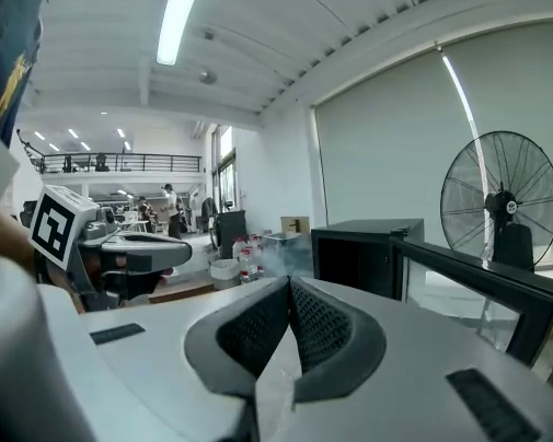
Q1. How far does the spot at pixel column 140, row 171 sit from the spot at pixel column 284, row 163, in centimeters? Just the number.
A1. 655.0

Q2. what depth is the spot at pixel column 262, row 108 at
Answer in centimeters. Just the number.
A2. 251.2

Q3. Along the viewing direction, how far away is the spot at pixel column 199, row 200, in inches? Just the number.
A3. 285.2

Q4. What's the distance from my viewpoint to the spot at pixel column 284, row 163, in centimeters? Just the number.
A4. 240.0

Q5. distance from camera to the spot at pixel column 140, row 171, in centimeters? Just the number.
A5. 555.9

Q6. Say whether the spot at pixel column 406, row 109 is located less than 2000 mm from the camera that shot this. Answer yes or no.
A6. yes

